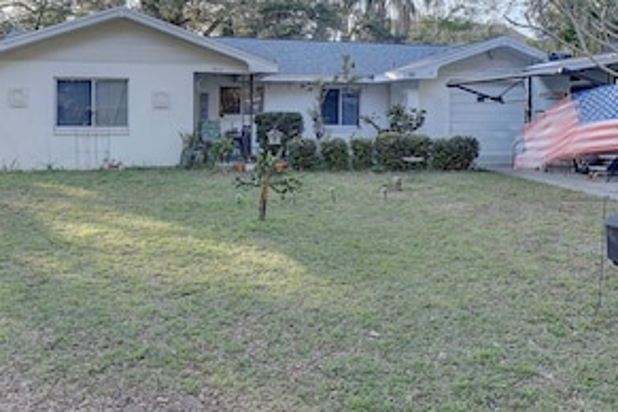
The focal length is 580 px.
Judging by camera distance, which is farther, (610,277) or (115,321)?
(610,277)

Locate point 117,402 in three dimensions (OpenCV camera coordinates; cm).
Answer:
(-101, 101, 327)

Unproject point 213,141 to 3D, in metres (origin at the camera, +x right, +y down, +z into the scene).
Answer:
(-2.30, -1.62, 13.80)

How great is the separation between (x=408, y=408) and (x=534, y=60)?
1401 cm

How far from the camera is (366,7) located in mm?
27353

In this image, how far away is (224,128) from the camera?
52.7 feet

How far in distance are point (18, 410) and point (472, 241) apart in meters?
4.99

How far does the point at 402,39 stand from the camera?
28.6 m

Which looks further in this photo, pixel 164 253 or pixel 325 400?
pixel 164 253

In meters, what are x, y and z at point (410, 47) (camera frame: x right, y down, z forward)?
(3.39, -5.34, 18.74)

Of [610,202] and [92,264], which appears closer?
[92,264]

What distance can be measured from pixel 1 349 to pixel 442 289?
11.0ft

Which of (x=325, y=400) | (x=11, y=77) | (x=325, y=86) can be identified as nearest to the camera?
(x=325, y=400)

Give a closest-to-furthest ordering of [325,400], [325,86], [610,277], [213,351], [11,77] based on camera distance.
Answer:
1. [325,400]
2. [213,351]
3. [610,277]
4. [11,77]
5. [325,86]

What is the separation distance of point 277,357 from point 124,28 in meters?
10.7

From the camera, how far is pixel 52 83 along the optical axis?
40.6 feet

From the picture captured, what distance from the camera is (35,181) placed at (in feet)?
36.3

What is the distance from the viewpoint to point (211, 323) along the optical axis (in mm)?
4311

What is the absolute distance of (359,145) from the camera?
13.3 meters

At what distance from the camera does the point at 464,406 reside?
324cm

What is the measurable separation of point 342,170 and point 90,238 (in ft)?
23.8

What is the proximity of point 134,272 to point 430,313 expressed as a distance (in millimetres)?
2684

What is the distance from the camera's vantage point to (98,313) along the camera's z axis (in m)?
4.48
